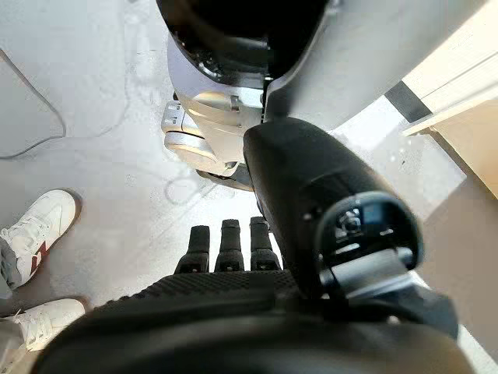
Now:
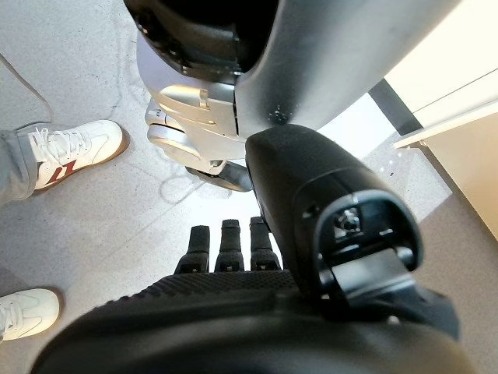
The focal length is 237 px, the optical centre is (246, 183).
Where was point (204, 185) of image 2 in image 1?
[216, 188]
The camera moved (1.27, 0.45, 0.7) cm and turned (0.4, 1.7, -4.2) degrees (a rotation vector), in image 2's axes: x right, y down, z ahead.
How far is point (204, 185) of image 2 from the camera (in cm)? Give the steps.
Match in image 1: (216, 188)
Lens distortion: small
Without the rotation = (216, 188) rotated by (-0.4, -1.7, 4.2) degrees = (208, 187)
Disparity in x = 208 − 204 = 4 px, too small to triangulate
Depth ≈ 72.6 cm
